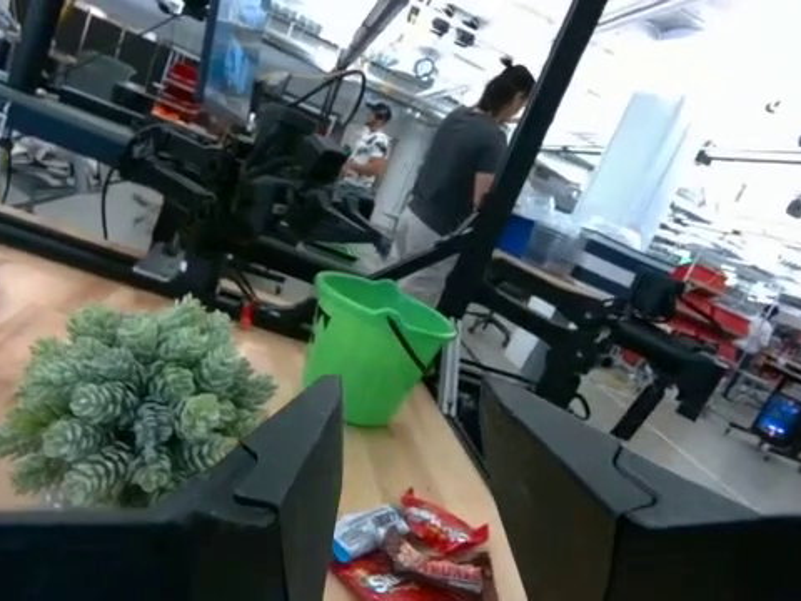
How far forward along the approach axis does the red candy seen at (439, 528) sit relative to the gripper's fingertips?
Roughly 25.6 cm

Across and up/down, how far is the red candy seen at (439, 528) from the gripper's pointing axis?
Right by 5.0 cm, then down by 26.6 cm

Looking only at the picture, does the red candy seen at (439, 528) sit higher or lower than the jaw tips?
Lower

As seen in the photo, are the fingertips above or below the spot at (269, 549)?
Above

